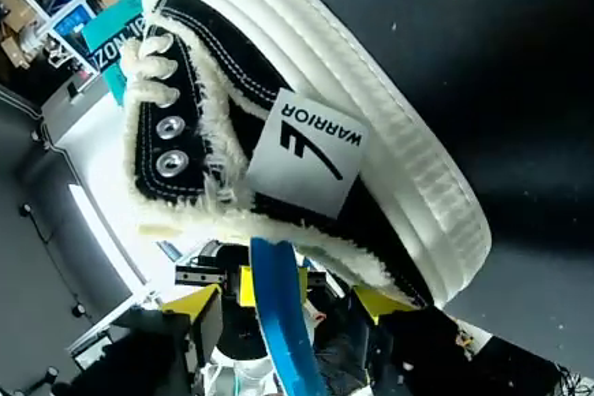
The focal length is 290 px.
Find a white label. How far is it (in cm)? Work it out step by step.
Location: (305, 164)
Edges: (261, 136), (357, 175)
Apparent size = sqrt((357 - 261)^2 + (175 - 136)^2) = 104 px
Actual size: about 3.7 cm
Depth = focal length * actual size / apparent size = 290 * 3.7 / 104 = 10.3 cm
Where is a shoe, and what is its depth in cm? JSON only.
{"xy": [238, 32], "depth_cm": 10.9}
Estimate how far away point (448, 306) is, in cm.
19.1
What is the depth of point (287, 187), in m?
0.10
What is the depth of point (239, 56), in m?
0.11
